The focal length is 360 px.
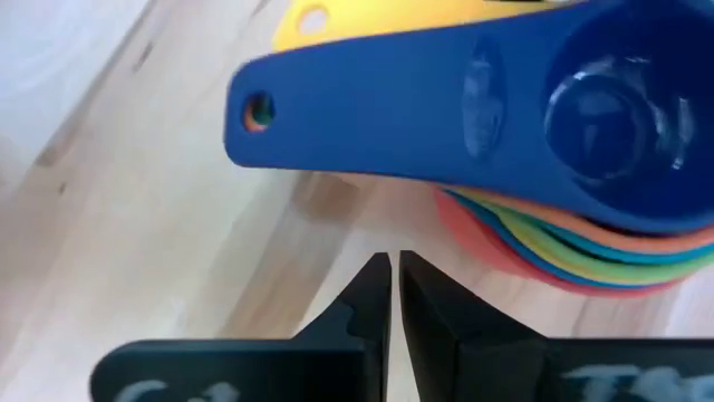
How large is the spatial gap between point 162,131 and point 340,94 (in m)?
0.106

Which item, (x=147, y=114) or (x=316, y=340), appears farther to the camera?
(x=147, y=114)

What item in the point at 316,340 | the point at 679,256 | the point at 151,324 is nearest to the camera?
the point at 316,340

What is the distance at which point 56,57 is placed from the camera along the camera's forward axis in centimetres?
15.8

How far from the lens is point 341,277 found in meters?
0.145

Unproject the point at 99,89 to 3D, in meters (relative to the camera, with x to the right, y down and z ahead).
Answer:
(-0.114, -0.050, 0.156)

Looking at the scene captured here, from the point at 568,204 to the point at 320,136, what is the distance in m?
0.056

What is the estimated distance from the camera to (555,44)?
0.228 feet

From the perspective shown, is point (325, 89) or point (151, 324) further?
point (151, 324)

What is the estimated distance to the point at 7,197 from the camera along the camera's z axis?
0.485ft

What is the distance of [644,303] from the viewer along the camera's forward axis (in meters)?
0.145

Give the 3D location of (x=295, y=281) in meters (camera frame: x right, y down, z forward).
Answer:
(-0.026, 0.031, 0.144)

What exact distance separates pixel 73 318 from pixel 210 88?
0.354ft

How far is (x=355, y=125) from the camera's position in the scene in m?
0.082

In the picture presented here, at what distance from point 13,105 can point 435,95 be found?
183 mm

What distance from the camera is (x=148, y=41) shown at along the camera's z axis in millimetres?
159

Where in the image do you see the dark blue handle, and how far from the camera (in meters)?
(368, 106), 0.082 meters

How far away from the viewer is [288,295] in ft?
0.470
